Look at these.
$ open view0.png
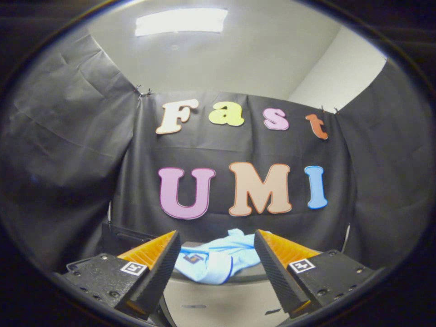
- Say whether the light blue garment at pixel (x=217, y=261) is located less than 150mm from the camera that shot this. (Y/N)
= N
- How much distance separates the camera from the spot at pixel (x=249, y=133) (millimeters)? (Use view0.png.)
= 863
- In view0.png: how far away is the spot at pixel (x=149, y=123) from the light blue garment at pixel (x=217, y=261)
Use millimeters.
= 978
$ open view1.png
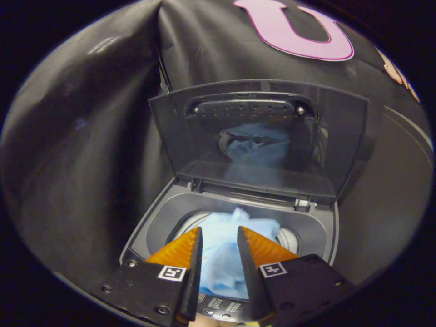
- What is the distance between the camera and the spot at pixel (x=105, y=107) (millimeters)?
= 266
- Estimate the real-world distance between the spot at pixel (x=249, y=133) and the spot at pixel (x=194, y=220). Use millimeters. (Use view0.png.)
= 631
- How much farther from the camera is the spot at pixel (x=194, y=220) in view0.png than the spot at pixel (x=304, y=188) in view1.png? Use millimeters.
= 436
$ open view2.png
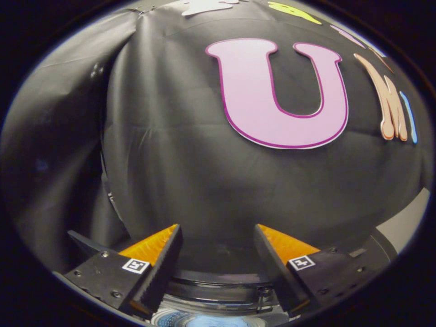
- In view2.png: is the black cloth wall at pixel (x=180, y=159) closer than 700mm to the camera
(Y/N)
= Y
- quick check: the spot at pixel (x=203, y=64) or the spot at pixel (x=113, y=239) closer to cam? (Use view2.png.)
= spot at pixel (x=203, y=64)
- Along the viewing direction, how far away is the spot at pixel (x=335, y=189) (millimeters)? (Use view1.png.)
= 207
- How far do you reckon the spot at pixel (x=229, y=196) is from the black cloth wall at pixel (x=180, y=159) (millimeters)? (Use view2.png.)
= 120
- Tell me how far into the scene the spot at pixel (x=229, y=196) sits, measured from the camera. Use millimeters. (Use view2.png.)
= 270
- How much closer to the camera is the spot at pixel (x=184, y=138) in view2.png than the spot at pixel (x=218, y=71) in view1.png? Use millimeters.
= 60
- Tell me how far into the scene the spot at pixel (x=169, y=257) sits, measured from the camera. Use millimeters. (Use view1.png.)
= 79
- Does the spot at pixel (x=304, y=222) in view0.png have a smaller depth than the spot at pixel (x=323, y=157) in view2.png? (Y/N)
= N
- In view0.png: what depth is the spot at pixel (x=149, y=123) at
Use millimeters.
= 900
